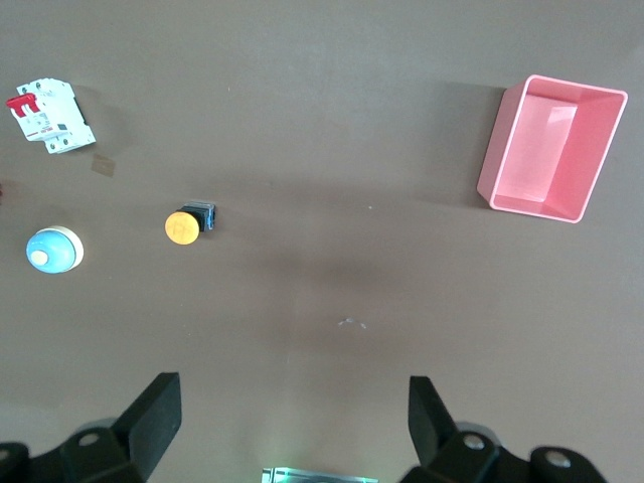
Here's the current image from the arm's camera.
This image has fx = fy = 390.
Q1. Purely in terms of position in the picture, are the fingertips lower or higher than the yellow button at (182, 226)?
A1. lower

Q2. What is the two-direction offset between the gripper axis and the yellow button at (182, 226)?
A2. 15.1 centimetres left; 4.5 centimetres up

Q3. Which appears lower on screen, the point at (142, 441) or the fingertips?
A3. the point at (142, 441)

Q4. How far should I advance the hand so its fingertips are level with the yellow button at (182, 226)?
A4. ~29.5 centimetres

